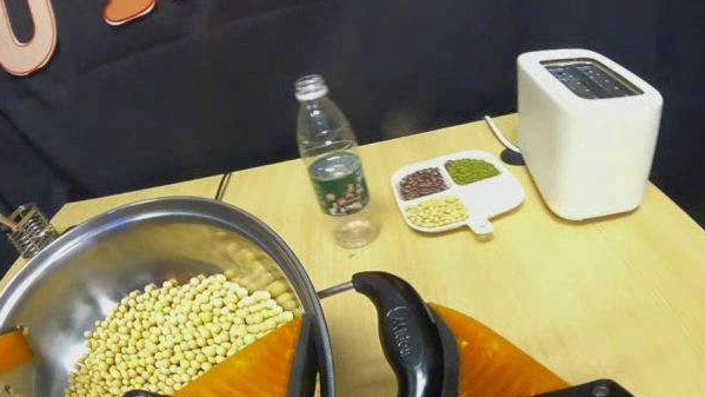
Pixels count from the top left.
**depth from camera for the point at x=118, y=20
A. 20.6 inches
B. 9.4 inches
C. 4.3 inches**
A. 20.6 inches

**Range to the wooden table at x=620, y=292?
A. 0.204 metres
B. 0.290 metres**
B. 0.290 metres

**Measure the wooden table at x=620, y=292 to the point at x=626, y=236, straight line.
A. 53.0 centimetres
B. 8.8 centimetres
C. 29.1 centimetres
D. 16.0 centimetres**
B. 8.8 centimetres

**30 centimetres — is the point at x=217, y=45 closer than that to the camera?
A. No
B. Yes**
A. No

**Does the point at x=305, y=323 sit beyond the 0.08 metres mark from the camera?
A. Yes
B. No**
A. Yes

